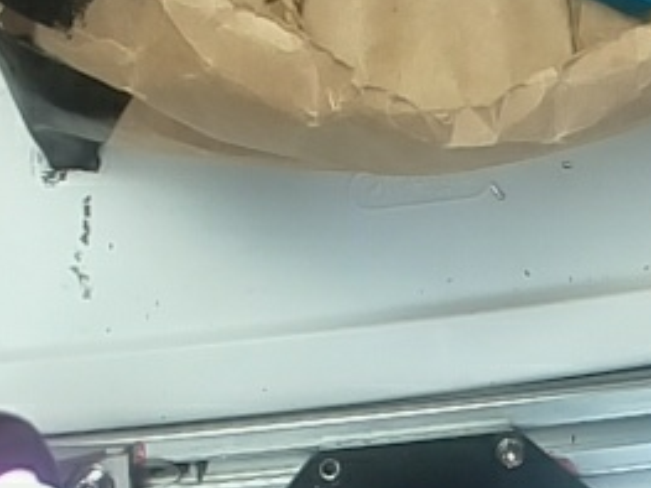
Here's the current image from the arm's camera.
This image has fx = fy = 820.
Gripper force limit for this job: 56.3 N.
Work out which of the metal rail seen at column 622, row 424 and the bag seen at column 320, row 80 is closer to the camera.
The bag

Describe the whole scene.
Crumpled brown paper lies across the top of a white surface that has small dark specks and marks on it. Along the bottom there is a silvery metal rail with a black plate in front of it. A rounded purple object shows at the lower left.

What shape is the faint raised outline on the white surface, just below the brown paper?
A long rounded oval

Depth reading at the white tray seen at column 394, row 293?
293 mm

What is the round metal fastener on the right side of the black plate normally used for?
Holding parts together

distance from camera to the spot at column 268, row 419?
295 mm

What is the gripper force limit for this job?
56.3 N

